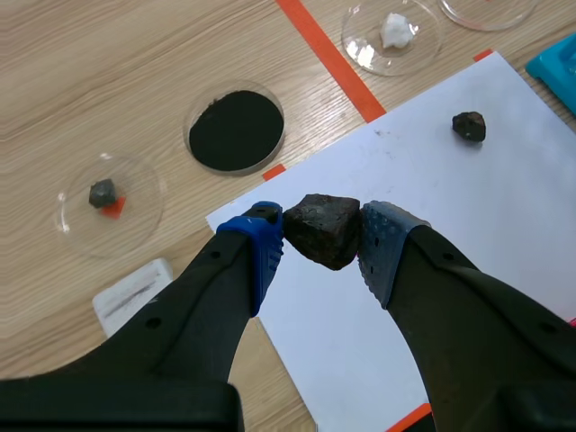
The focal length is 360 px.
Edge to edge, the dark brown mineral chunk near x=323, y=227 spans 1.2 inches.
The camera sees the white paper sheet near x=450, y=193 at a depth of 11.2 inches.
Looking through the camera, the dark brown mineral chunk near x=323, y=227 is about 5.2 inches away.
